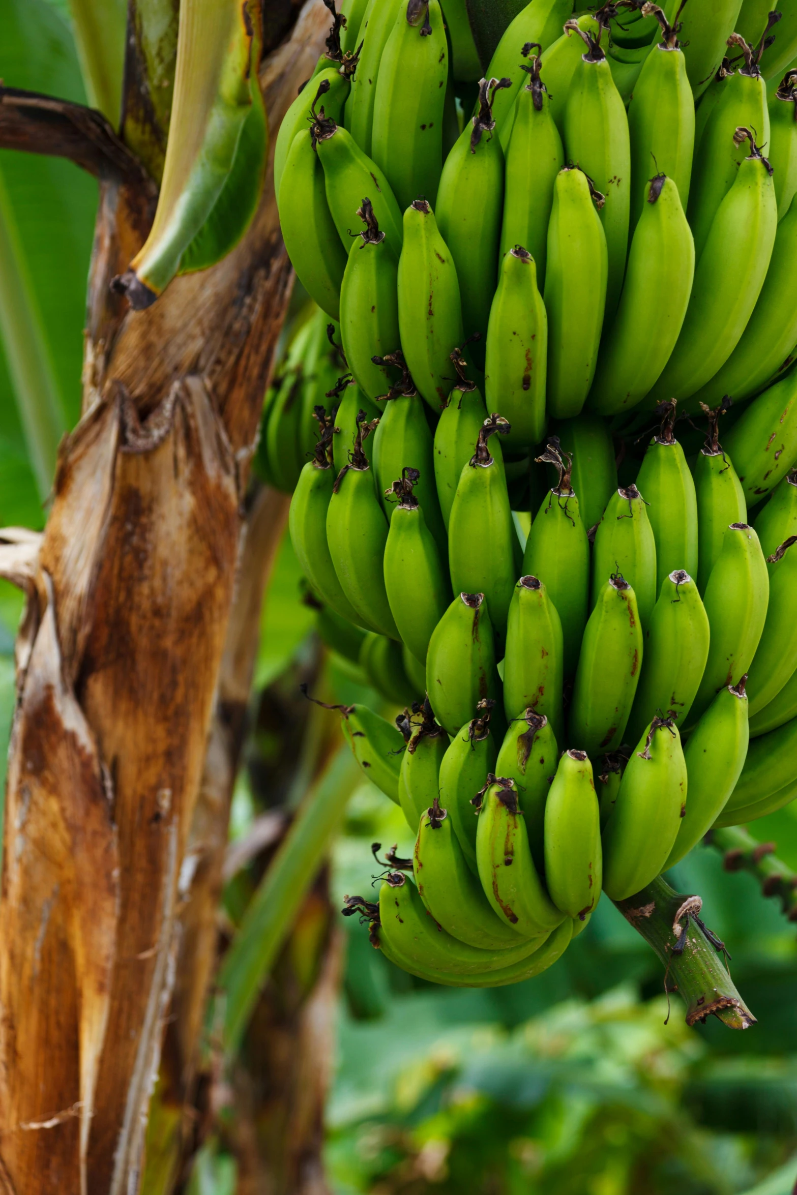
**Question:** How wide is the green plant stem @ <281, 896>, for grasping purposes? Give it in millimetres. Number only.
**Answer:** 45

**Question:** The curved banana @ <573, 293>: how wide? Give it in millimetres. Number only.
**Answer:** 31

**Question:** Please check if the unripe green banana @ <602, 153>'s width goes beyond 60 mm. (Y/N)
**Answer:** N

**Question:** I'd like the real length of the curved banana @ <573, 293>, please. Give it in millimetres. Number only.
**Answer:** 158

**Question:** Along whichever side is longest, how long is the unripe green banana @ <602, 153>? Give it in millimetres. Number only.
**Answer:** 153

**Question:** Check which of the green plant stem @ <281, 896> and the curved banana @ <573, 293> is farther from the camera.
**Answer:** green plant stem

